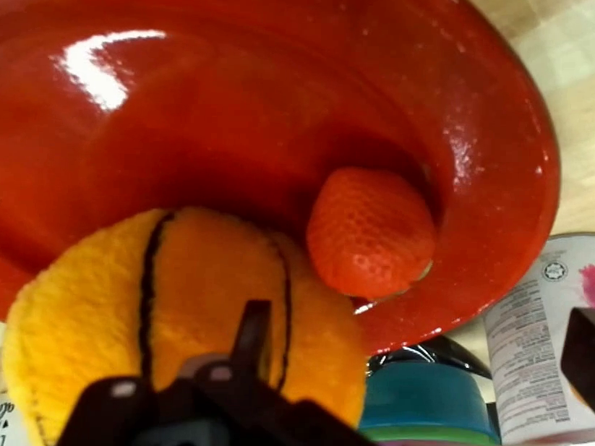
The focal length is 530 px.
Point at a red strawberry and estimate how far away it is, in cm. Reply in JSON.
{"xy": [371, 233], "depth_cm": 16.0}
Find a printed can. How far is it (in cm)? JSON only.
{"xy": [546, 346], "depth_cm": 20.2}
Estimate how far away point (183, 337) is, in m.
0.16
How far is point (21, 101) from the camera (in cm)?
15.9
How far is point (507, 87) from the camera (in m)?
0.14
